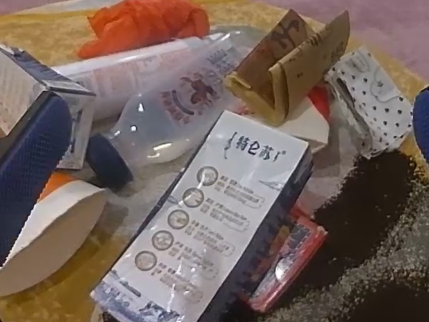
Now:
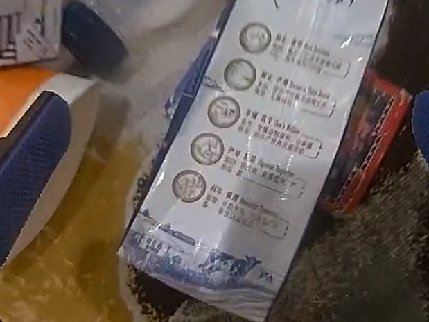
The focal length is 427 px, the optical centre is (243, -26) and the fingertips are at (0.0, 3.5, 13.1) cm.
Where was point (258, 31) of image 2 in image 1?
[210, 172]
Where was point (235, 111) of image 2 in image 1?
[185, 220]
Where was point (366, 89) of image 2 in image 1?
[289, 222]
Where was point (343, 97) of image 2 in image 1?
[254, 220]
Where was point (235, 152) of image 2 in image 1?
[179, 245]
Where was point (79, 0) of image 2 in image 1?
[102, 134]
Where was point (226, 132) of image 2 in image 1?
[176, 232]
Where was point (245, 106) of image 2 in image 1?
[192, 218]
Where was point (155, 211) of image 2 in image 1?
[120, 271]
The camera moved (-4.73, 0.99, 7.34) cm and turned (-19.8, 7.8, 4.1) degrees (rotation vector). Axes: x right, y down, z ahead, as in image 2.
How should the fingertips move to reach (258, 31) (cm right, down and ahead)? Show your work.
Match in image 1: (210, 172)
Lens distortion: significant, but it mostly cancels in the depth
Without the rotation = (210, 172) rotated by (19.8, -7.8, -4.1) degrees = (164, 17)
Parallax in x = 164 - 258 = -94 px
Pixels from centre = 164 - 243 = -79 px
Depth = (focal length * move right - pixels from centre * move ahead) / parallax = (427 * (-4.73) - (-79) * 7.34) / (-94) = (-2019.71 - (-579.86)) / (-94) = -1439.85 / (-94) = 15.3 cm
Right of the camera = (x - centre x) * depth / focal length = (258 - 243) * 15.3 / 427 = 0.5 cm
Down from the camera = (y - centre y) * depth / focal length = (31 - (-26)) * 15.3 / 427 = 2.0 cm
From the fingertips = (right, down, depth) - fingertips = (0.5, 2.0, 15.3) - (0.0, 3.5, 13.1) = (0.5, -1.5, 2.2) cm
Between the fingers? no
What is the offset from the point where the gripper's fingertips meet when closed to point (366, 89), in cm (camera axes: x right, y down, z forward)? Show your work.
Match in image 1: (289, 222)
Lens distortion: significant, but it mostly cancels in the depth
Without the rotation = (289, 222) rotated by (19.8, -7.8, -4.1) degrees = (239, 50)
Parallax in x = 239 - 366 = -127 px
Pixels from centre = 239 - 243 = -4 px
Depth = (focal length * move right - pixels from centre * move ahead) / parallax = (427 * (-4.73) - (-4) * 7.34) / (-127) = (-2019.71 - (-29.36)) / (-127) = -1990.35 / (-127) = 15.7 cm
Right of the camera ~ 4.8 cm
Down from the camera ~ 4.5 cm
From the fingertips = (right, down, depth) - fingertips = (4.8, 4.5, 15.7) - (0.0, 3.5, 13.1) = (4.8, 1.0, 2.6) cm
Between the fingers? no
